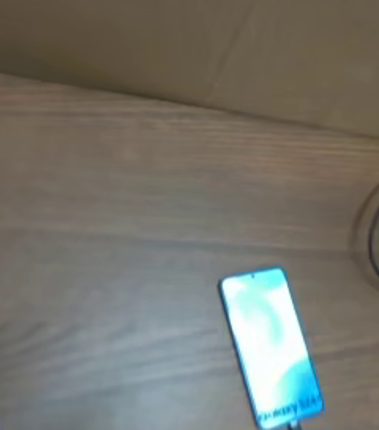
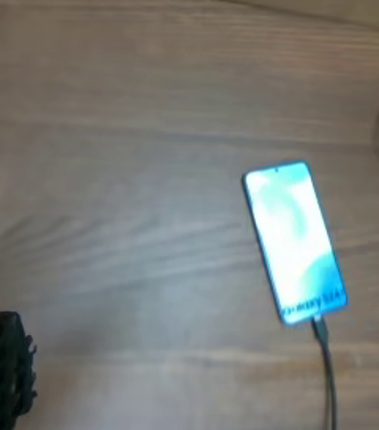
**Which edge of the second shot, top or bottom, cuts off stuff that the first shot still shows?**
Top.

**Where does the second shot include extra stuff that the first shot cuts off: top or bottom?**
Bottom.

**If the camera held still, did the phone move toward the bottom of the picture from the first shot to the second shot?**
No.

